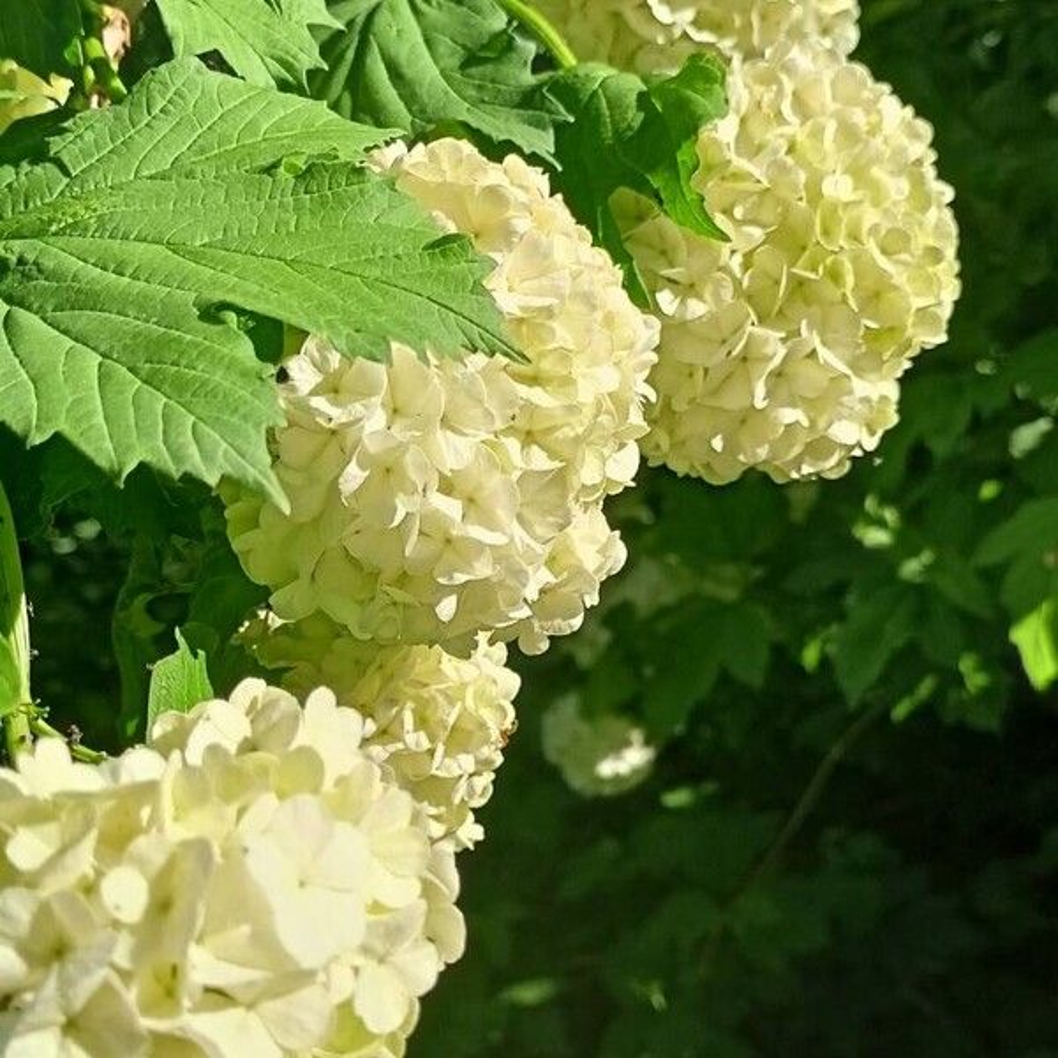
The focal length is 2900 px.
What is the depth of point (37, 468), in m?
0.446
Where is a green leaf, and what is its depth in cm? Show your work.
Position in the image: (635, 143)
Endpoints: (591, 230), (695, 55)
Size in the image = √((695 − 591)² + (230 − 55)²) = 204 px
True size ≈ 3.7 cm
Distance from the camera = focal length × true size / size in the image = 2900 × 3.7 / 204 = 52.6 cm
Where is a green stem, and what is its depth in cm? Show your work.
Position in the image: (74, 746)
Endpoints: (30, 720), (101, 762)
Size in the image = √((101 − 30)² + (762 − 720)²) = 82 px
True size ≈ 1.1 cm
Distance from the camera = focal length × true size / size in the image = 2900 × 1.1 / 82 = 38.9 cm
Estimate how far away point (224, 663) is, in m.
0.475
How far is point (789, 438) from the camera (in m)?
0.552
